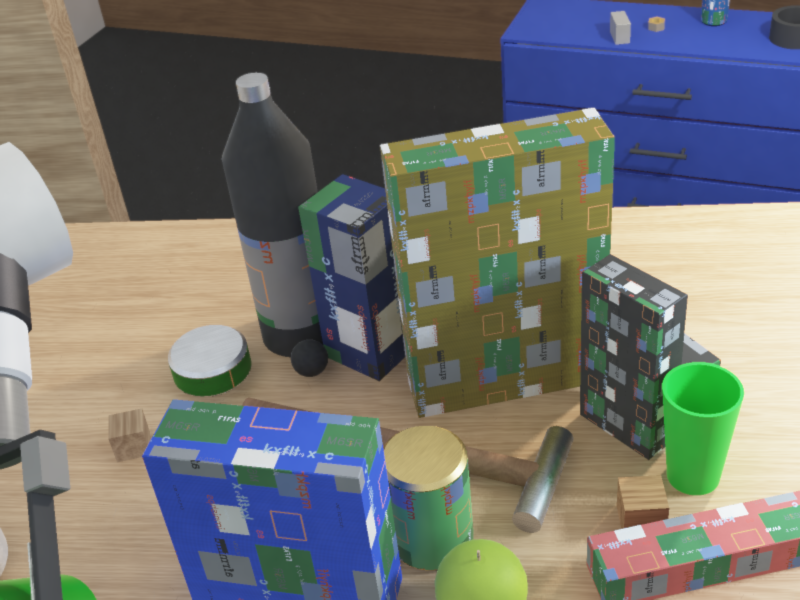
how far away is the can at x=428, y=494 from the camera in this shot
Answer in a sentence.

The can at x=428, y=494 sits about 86 centimeters away.

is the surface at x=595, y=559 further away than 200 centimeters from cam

nope

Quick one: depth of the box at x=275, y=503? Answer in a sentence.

The depth is 80 centimeters.

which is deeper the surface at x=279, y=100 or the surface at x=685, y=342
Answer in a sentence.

The surface at x=279, y=100 lies farther out.

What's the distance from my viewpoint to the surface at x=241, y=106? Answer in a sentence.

I'd say 102 centimeters.

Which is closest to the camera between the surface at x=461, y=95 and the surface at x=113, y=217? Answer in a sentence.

The surface at x=113, y=217 is nearer the lens.

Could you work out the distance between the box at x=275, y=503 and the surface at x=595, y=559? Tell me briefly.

Around 27 centimeters.

